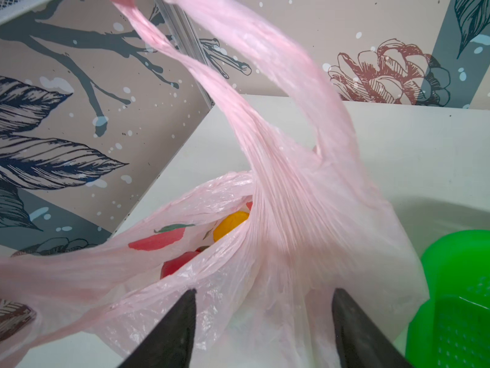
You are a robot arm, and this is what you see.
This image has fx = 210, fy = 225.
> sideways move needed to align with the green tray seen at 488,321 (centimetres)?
Something like 24.7 cm to the right.
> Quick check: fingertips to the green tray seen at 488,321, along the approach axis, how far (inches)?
Approximately 3.1 in.
